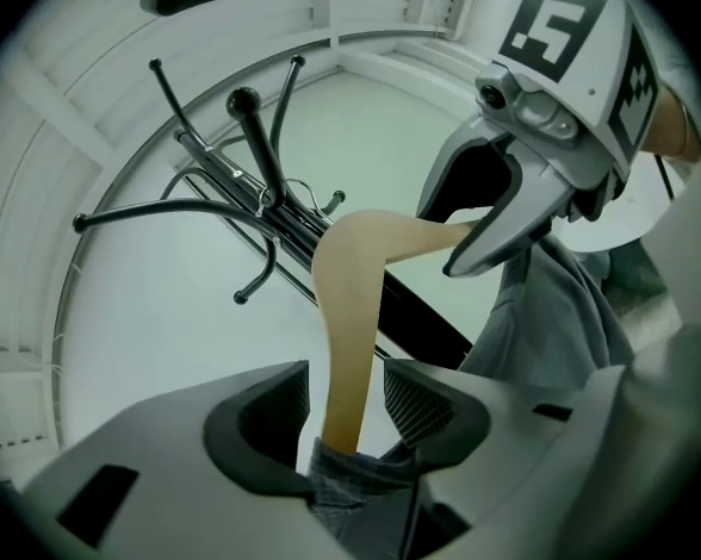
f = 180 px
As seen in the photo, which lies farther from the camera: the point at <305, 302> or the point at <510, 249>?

the point at <305, 302>

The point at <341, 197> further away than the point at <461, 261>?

yes

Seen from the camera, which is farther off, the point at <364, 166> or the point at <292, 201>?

the point at <364, 166>

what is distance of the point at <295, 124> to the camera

about 84.5 centimeters

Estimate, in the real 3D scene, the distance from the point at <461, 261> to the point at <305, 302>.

about 55.1 centimeters

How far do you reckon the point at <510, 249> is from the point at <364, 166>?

about 90.6 centimeters

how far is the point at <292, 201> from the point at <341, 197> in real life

about 14.0 centimeters

